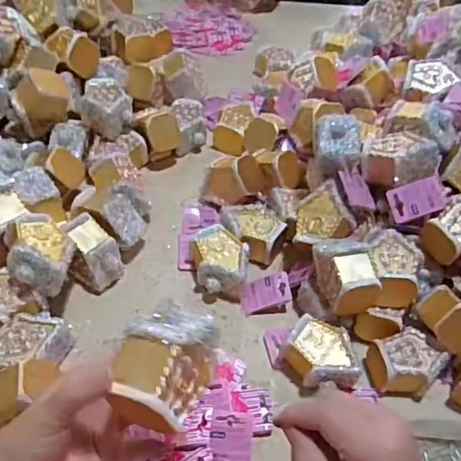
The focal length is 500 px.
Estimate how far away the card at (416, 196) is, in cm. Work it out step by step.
Endpoints: (389, 209), (446, 191)
Physical span ≈ 7.0 cm
Apparent span = √((446 − 389)² + (209 − 191)²) = 60 px
Depth = focal length × physical span ÷ apparent span = 500 × 7.0 ÷ 60 = 58.3 cm
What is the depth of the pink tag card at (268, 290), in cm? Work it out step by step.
Endpoints: (240, 301), (290, 287)
Physical span ≈ 6.4 cm
Apparent span = √((290 − 240)² + (301 − 287)²) = 52 px
Depth = focal length × physical span ÷ apparent span = 500 × 6.4 ÷ 52 = 61.5 cm
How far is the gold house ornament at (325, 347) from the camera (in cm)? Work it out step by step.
Endpoints: (279, 357), (356, 357)
Physical span ≈ 8.3 cm
Apparent span = 356 − 279 = 77 px
Depth = focal length × physical span ÷ apparent span = 500 × 8.3 ÷ 77 = 53.9 cm
